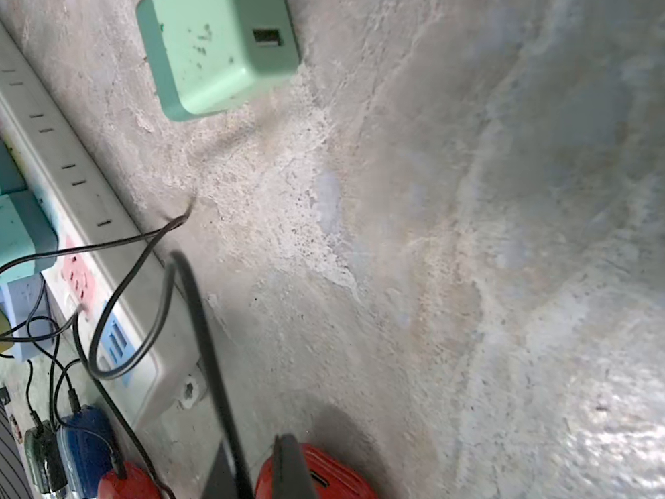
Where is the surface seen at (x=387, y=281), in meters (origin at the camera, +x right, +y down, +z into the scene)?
(0.016, 0.008, 0.148)

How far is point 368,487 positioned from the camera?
0.563 ft

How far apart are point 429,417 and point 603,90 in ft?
0.32

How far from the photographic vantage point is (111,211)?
224 mm

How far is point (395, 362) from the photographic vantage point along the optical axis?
0.16m

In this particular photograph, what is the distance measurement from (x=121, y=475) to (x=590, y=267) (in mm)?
314

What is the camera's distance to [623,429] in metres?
0.12

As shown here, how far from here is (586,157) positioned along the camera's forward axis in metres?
0.11

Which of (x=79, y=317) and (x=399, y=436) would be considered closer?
(x=399, y=436)

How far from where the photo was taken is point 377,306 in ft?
0.50

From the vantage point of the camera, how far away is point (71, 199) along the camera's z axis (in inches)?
8.52

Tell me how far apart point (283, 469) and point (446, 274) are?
0.07 m

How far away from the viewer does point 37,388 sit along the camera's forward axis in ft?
1.44

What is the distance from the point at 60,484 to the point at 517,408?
47.4cm

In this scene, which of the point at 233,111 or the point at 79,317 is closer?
the point at 233,111

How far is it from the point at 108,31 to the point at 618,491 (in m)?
0.24

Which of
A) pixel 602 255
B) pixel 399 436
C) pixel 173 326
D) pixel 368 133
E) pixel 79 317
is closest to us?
pixel 602 255

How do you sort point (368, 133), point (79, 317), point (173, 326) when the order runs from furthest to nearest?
point (79, 317) > point (173, 326) > point (368, 133)

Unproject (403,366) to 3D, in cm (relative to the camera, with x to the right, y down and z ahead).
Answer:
(2.1, 3.4, 15.5)

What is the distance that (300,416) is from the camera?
0.631 ft

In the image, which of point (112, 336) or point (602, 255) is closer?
point (602, 255)

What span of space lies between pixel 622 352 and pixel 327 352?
0.286ft

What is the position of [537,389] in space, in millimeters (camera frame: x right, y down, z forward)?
(51, 33, 133)
